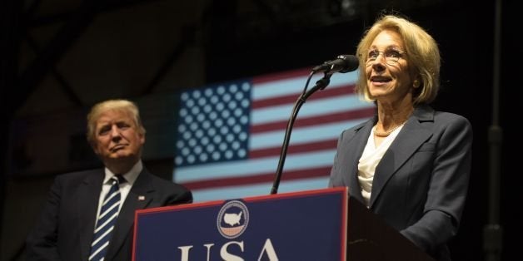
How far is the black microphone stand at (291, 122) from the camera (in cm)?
235.5
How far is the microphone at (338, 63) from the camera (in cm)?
248.8
